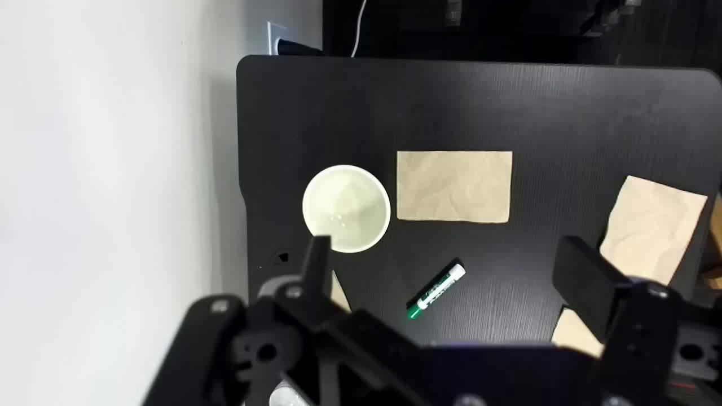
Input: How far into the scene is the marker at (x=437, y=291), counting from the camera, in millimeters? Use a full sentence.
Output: The estimated depth of the marker at (x=437, y=291) from the camera is 657 millimeters.
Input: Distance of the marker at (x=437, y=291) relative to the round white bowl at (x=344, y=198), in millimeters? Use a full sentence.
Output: In the real scene, the round white bowl at (x=344, y=198) and the marker at (x=437, y=291) are separated by 209 millimeters, point to point.
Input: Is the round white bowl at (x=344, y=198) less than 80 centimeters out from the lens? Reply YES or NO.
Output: YES
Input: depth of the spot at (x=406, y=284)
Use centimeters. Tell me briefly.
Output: The spot at (x=406, y=284) sits 67.0 centimeters from the camera.
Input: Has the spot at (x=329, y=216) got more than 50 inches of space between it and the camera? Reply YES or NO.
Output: NO
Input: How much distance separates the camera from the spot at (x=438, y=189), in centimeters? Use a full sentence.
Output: From the viewpoint of this photo, the spot at (x=438, y=189) is 62.4 centimeters away.
